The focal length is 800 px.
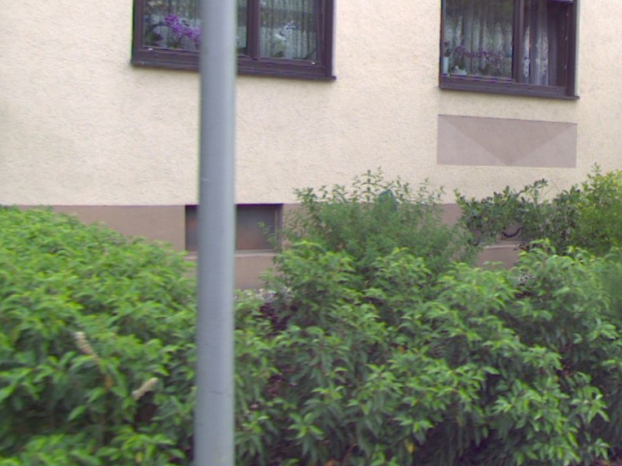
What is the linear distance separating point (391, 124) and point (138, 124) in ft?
8.44

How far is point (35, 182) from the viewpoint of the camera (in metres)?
7.03

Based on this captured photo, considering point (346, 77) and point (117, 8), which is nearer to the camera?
point (117, 8)

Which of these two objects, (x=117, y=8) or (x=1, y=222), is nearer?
(x=1, y=222)

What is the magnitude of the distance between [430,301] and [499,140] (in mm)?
3799

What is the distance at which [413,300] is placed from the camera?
546 centimetres

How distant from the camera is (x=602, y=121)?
9.50 meters

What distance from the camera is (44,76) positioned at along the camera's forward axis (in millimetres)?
6979

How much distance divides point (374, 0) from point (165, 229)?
306 centimetres

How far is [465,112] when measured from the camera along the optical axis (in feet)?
28.6

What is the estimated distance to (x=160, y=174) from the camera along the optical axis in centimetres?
745

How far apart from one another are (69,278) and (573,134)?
24.3ft

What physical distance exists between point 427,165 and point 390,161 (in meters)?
0.44

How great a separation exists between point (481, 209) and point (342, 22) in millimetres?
2294

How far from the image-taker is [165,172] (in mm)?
7462

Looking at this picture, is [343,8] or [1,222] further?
[343,8]

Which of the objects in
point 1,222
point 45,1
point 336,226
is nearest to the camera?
point 1,222

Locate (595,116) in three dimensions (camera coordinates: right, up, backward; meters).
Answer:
(3.50, 1.37, -9.47)

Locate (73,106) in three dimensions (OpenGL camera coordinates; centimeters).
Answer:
(-201, 105, -711)

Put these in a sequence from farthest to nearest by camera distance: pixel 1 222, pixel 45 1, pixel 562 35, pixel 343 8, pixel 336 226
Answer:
pixel 562 35 → pixel 343 8 → pixel 45 1 → pixel 336 226 → pixel 1 222

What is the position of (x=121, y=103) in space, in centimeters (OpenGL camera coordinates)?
(-164, 110, -726)

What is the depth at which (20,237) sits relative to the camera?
4371mm

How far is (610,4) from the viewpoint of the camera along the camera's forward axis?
944 centimetres
